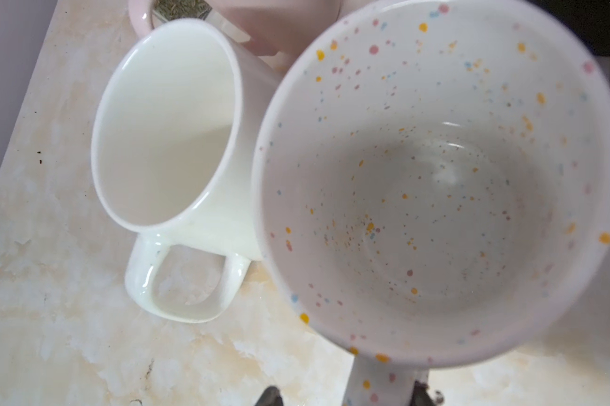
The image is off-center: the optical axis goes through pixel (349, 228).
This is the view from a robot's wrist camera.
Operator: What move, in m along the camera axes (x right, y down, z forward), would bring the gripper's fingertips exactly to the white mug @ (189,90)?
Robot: [-0.072, -0.109, 0.058]
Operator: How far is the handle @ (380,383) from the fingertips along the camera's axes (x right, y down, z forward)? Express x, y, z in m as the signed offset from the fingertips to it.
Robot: [0.011, -0.010, -0.012]
